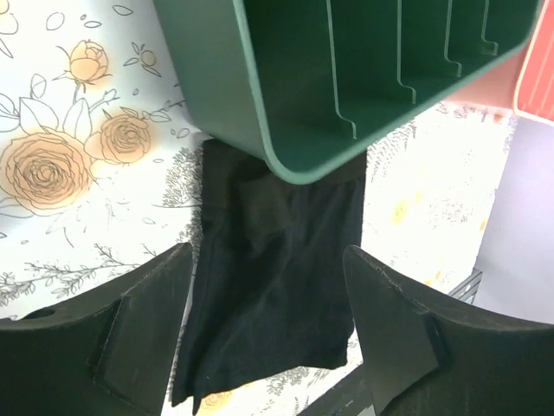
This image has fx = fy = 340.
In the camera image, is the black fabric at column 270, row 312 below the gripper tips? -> yes
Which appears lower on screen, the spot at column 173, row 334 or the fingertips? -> the spot at column 173, row 334
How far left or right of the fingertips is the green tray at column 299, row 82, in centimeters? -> right by 1.7
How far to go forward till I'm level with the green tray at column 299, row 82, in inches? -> 3.8
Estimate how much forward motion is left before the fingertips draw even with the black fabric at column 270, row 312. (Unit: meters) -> 0.044
